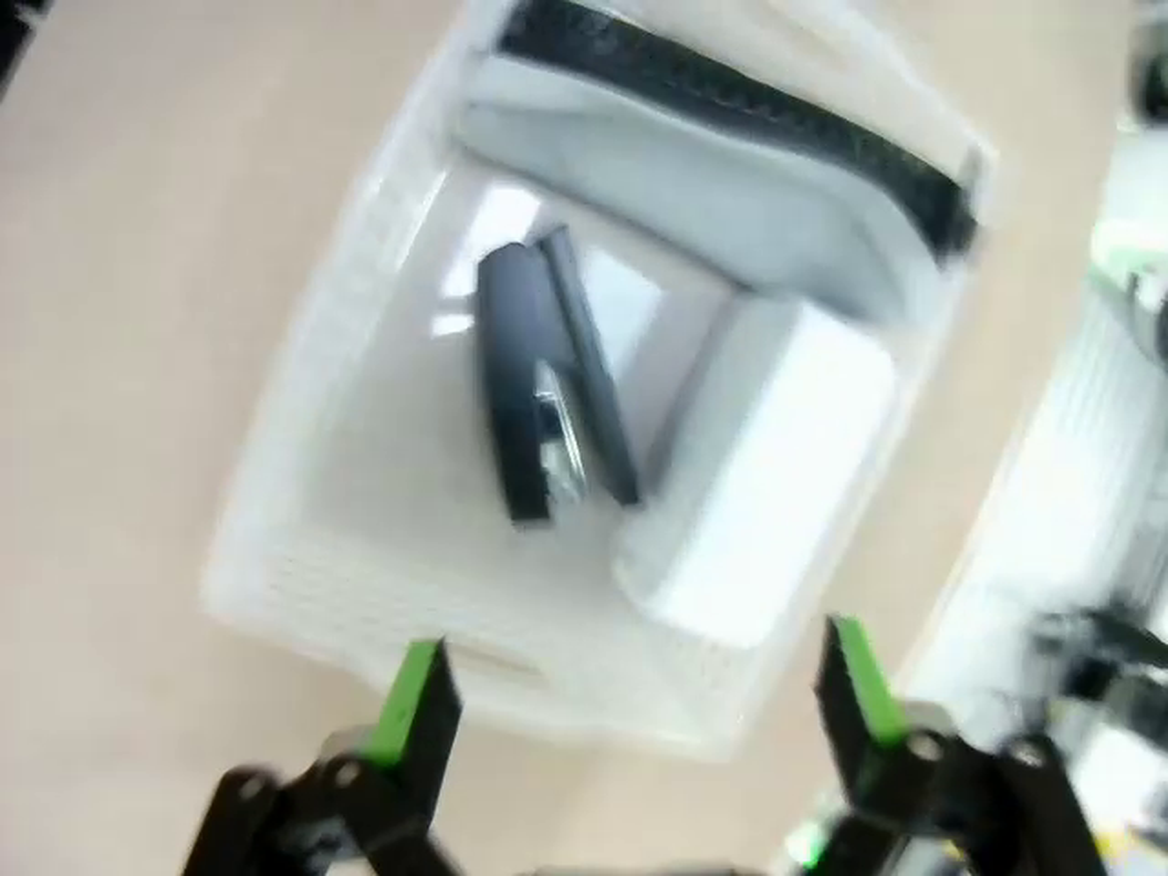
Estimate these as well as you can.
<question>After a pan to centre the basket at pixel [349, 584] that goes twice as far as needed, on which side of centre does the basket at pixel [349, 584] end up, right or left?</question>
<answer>Right.</answer>
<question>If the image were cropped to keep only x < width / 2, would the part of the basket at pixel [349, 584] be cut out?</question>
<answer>No.</answer>
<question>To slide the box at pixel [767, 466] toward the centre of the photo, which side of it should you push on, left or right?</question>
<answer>Right.</answer>
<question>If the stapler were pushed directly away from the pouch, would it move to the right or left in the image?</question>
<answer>Left.</answer>
